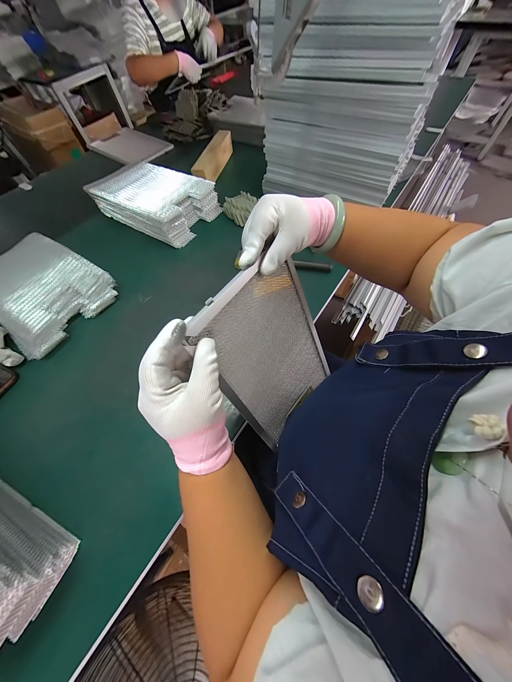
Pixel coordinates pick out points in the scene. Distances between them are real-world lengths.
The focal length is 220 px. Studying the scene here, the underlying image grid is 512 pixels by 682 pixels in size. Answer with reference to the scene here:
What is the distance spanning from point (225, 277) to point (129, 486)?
0.453 m

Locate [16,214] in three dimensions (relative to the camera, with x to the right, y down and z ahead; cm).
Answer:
(-89.9, -47.5, 82.6)

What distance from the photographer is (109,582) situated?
0.317 meters

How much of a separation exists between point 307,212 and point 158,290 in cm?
41.1

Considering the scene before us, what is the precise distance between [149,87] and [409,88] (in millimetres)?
1547

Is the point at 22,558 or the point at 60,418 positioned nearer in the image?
the point at 22,558

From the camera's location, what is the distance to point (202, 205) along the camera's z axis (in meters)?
0.632

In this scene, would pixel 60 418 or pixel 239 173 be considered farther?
pixel 239 173

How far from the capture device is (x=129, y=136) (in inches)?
37.74

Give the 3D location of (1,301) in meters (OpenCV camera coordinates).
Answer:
(-0.544, -0.085, 0.471)

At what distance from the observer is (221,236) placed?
2.092 ft

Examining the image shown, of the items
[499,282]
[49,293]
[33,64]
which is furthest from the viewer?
[33,64]

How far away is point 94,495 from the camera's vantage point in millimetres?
364

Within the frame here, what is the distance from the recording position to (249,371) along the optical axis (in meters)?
0.308

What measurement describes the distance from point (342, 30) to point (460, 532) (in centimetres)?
70.0

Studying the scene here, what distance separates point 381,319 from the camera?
2.054 ft

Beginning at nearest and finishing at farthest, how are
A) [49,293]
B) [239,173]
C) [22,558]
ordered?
1. [22,558]
2. [49,293]
3. [239,173]

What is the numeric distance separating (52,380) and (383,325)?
0.817 metres

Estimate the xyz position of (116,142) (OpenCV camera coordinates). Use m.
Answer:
(-0.600, -0.852, 0.946)

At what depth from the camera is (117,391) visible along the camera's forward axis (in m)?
0.460

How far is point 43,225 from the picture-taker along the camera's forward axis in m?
0.873

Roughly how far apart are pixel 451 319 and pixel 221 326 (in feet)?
0.781

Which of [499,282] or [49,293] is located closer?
[499,282]
